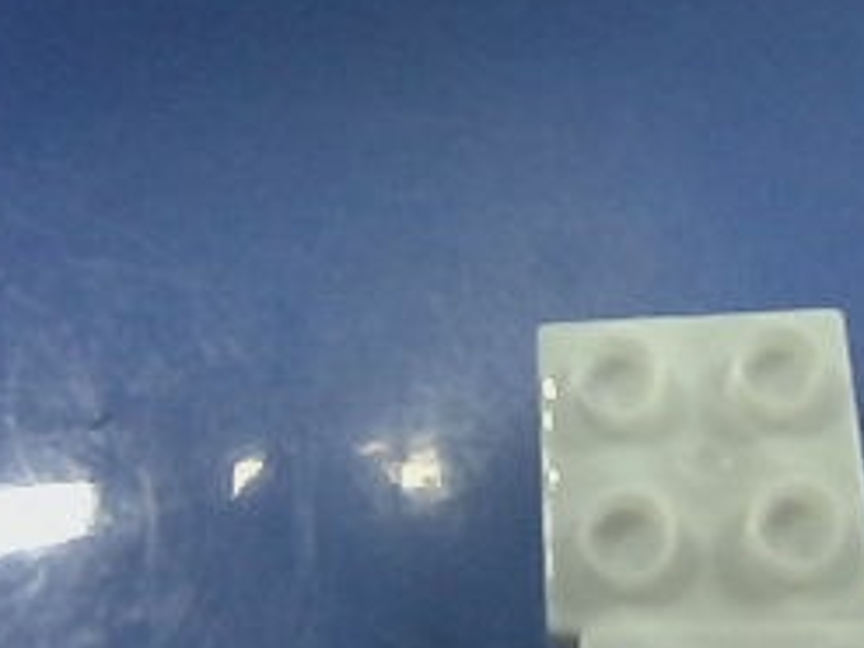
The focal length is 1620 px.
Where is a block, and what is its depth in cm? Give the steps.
Location: (701, 439)
Edge pixels: (544, 483), (862, 459)
Size in pixels = √((862 − 544)² + (483 − 459)²) = 319 px
Actual size ≈ 3.1 cm
Distance = focal length × actual size ÷ size in pixels = 1620 × 3.1 ÷ 319 = 15.7 cm
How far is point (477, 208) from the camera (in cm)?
19.6
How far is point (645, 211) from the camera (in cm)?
19.7
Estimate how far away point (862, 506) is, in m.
0.156
